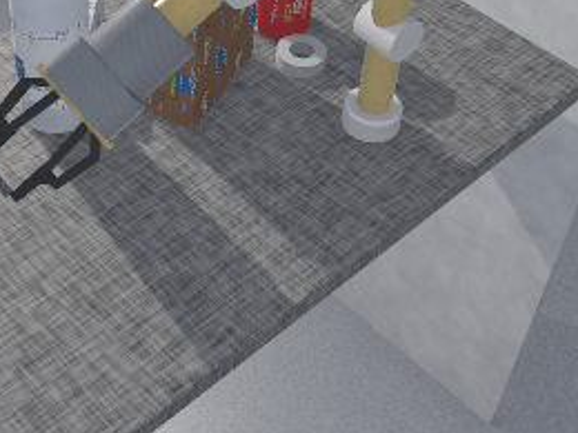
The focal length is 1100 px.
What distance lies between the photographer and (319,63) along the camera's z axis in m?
1.38

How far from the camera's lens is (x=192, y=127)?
1303 mm

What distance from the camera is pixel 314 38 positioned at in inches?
55.42

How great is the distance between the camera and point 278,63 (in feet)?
4.55

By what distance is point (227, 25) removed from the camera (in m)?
1.27

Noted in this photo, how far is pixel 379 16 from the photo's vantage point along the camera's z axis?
119.4 cm

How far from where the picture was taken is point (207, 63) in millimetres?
1260

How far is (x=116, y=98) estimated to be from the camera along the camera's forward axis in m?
0.91
